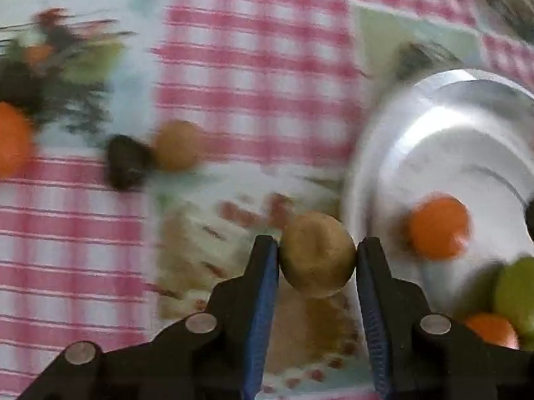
Q1. For a two-finger grasp, how wide is the brown fruit seen at [318, 252]? Give it in inches.
A1. about 1.0 in

